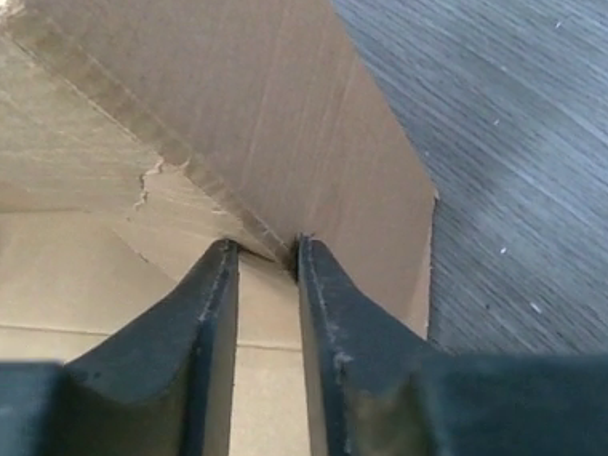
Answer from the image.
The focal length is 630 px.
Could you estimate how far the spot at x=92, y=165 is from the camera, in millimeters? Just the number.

117

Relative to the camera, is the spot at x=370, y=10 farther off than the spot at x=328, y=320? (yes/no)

Yes

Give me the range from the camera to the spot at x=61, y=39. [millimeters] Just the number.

78

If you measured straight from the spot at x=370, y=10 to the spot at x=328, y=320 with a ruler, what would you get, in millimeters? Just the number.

192

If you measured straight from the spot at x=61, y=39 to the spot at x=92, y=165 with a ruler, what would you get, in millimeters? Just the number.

42

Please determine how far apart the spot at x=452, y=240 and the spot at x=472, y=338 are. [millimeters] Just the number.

35

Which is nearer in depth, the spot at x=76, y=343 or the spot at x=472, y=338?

spot at x=472, y=338

